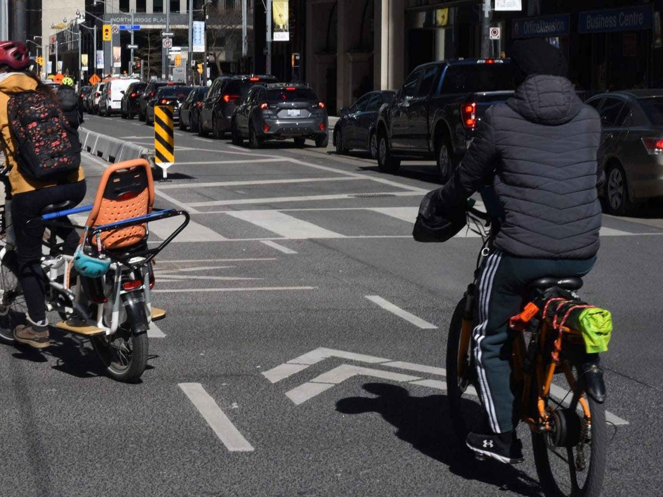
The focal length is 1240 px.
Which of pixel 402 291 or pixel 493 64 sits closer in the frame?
pixel 402 291

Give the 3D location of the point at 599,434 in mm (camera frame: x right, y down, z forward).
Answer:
(926, 642, 4269)

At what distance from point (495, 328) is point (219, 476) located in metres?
1.31

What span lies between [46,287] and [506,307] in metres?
3.49

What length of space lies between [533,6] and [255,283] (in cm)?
2600

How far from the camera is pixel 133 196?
6826mm

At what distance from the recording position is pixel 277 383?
679 cm

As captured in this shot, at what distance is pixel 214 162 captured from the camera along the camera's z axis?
2539cm

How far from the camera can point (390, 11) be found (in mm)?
44865

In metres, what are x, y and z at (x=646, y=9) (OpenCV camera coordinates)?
(7.33, -5.56, 28.76)

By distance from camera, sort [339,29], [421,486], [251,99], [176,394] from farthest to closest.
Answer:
[339,29]
[251,99]
[176,394]
[421,486]

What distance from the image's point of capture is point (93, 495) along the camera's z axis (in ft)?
16.0

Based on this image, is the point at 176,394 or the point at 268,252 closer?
the point at 176,394

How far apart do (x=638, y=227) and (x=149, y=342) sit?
7933mm

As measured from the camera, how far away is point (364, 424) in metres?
5.98

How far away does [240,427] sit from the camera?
5909mm

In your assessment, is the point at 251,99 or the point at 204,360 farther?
the point at 251,99

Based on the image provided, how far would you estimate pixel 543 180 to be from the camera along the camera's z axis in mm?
4609

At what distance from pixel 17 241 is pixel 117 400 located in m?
1.30

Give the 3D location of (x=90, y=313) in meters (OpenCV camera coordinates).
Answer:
(-1.34, 0.36, 6.87)

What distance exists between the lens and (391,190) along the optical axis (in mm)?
18949

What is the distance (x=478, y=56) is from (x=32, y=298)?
32.7 meters

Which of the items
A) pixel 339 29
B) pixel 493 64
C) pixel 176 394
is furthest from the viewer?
pixel 339 29
